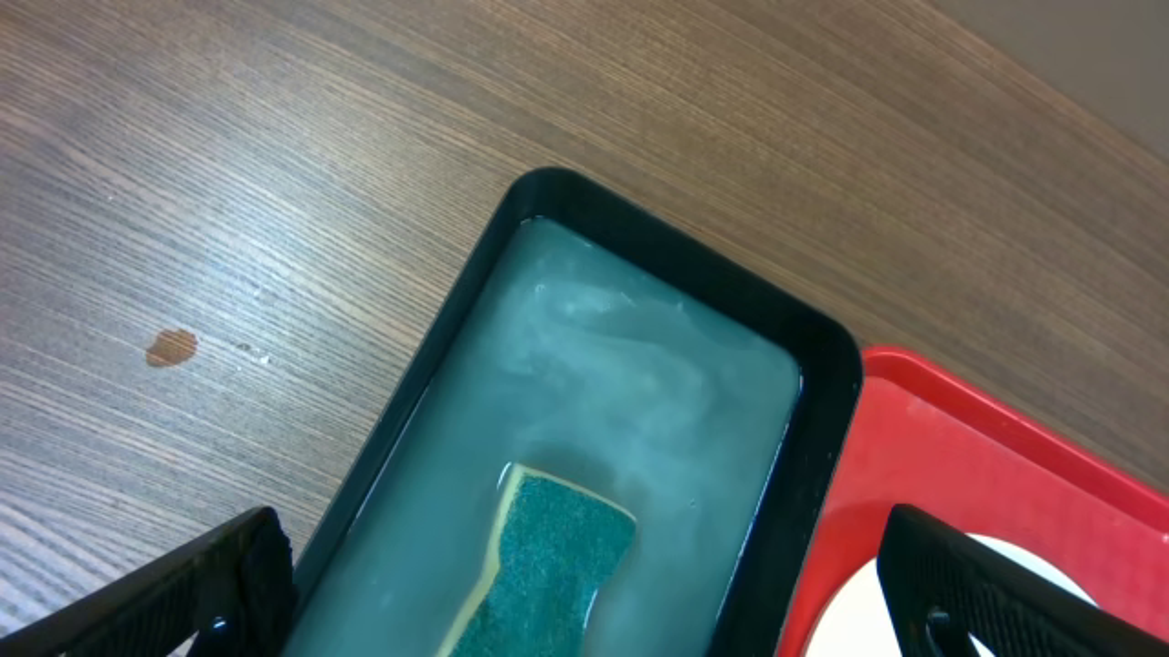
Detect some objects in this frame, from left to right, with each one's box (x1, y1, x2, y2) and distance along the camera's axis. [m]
black plastic tub: [294, 168, 862, 655]; 0.264 m
green sponge: [438, 465, 636, 657]; 0.241 m
red tray: [778, 347, 1169, 657]; 0.324 m

